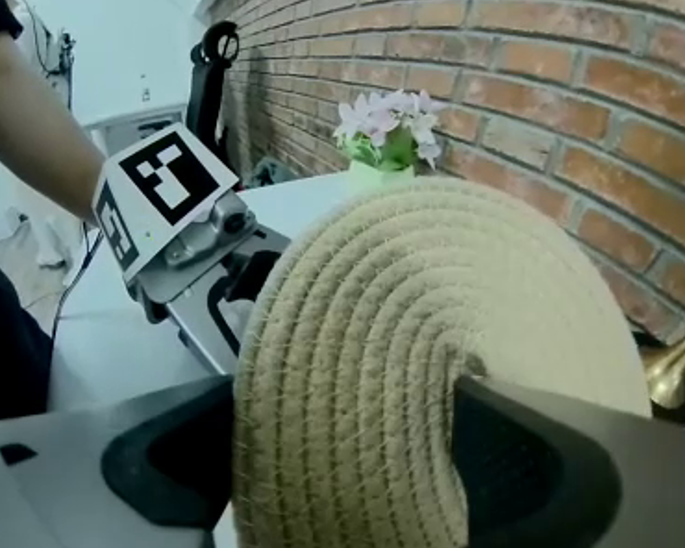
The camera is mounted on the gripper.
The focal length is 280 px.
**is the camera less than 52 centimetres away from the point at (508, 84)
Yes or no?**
yes

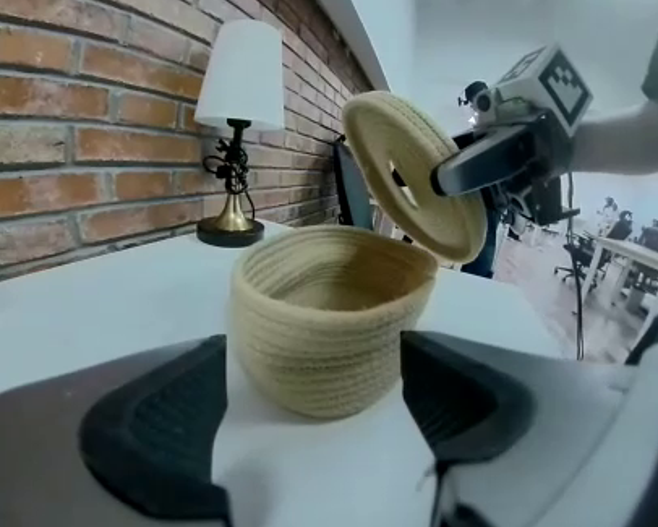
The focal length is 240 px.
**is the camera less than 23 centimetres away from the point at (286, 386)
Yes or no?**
yes

